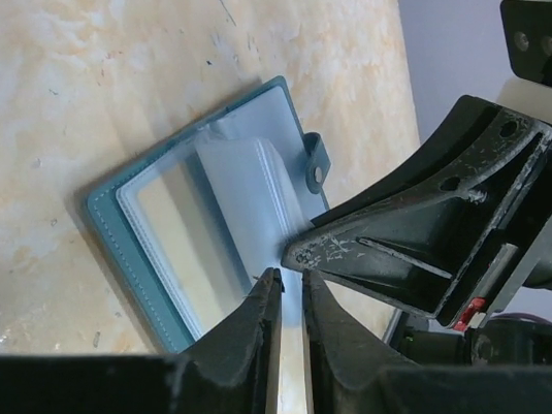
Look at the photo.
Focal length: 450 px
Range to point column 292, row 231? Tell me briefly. Estimated at 20.0 cm.
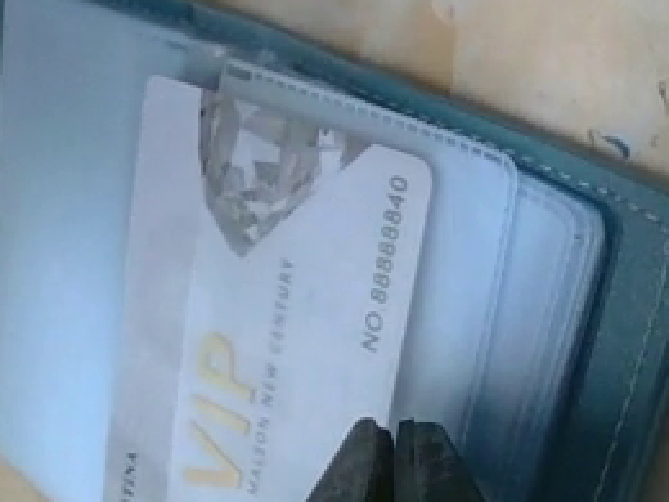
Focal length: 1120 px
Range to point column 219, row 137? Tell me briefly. Estimated at 17.0 cm.
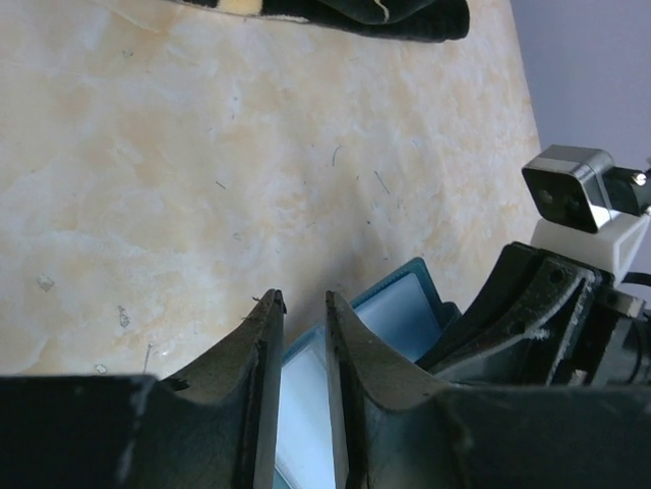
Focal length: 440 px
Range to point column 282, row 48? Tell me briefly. Estimated at 29.6 cm.
